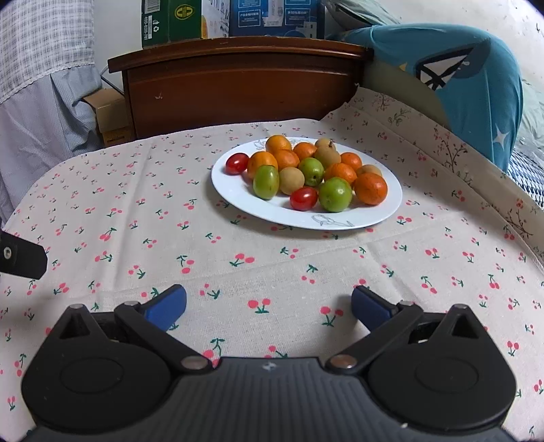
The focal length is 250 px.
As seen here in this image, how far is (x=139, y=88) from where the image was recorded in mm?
378

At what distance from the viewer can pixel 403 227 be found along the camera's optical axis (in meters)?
0.211

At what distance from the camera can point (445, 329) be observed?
0.201 feet

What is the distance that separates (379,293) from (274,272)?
0.074 meters

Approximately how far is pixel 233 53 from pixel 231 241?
1.174ft

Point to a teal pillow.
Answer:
(476, 78)

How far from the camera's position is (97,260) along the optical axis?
0.175 meters

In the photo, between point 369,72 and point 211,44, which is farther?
point 369,72

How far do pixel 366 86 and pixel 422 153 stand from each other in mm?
221

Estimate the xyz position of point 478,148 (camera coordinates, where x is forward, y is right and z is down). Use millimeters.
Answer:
(199, 235, -90)

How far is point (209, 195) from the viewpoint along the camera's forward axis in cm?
25.3

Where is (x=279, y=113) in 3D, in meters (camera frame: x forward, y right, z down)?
(0.452, 0.021, -0.222)

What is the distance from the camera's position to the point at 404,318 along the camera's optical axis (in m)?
0.075

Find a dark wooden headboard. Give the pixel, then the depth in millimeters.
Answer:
(237, 91), 415 millimeters

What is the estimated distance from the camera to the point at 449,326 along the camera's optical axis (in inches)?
2.48

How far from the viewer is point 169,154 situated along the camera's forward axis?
333 millimetres

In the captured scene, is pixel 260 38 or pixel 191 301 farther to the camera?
pixel 260 38

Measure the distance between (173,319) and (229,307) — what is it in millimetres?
43

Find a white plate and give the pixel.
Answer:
[237, 193]

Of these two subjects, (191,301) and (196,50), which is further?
(196,50)
